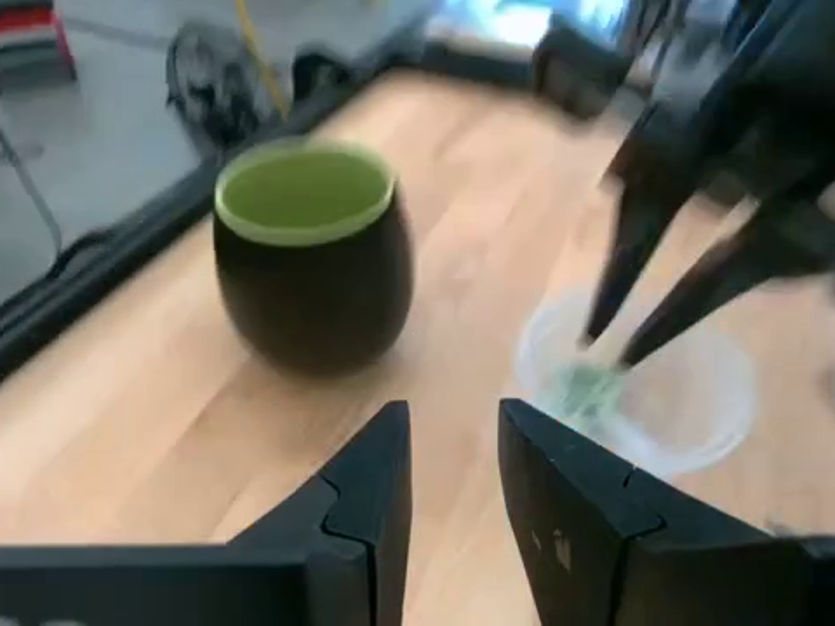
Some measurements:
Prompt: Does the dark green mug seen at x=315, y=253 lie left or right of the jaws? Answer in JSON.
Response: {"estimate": "left"}

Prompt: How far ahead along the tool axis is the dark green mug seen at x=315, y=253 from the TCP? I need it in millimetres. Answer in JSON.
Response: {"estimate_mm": 143}

